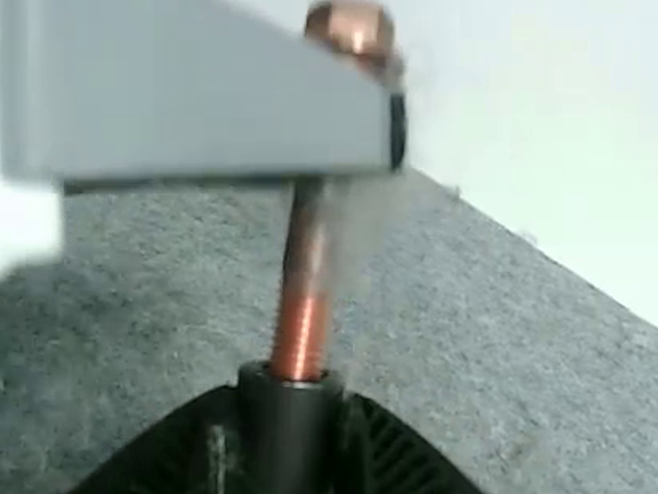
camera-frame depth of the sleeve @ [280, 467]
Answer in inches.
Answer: Looks like 4.6 inches.
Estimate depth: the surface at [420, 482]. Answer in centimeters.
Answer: I'd estimate 10.2 centimeters.
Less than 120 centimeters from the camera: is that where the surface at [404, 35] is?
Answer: Yes
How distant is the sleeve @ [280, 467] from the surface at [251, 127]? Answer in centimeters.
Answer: 5.9 centimeters or so.
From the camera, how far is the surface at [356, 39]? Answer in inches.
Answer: It's roughly 4.8 inches from the lens.
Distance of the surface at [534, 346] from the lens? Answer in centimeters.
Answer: 39.2 centimeters or so.
